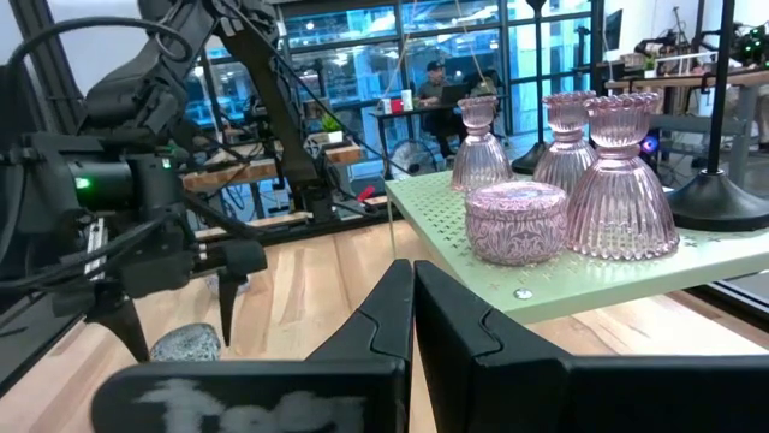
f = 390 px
To pick up the pink patterned round tin, how wide is it across?
6.0cm

Find the depth of the pink fluted holder at (620, 217).
23.0cm

What depth would a depth sensor at the camera report for the pink patterned round tin?
22.6cm

How far would I have to move to get from the pink patterned round tin at (517, 209) to the pink fluted holder at (620, 217) in a straight line?
6.4cm

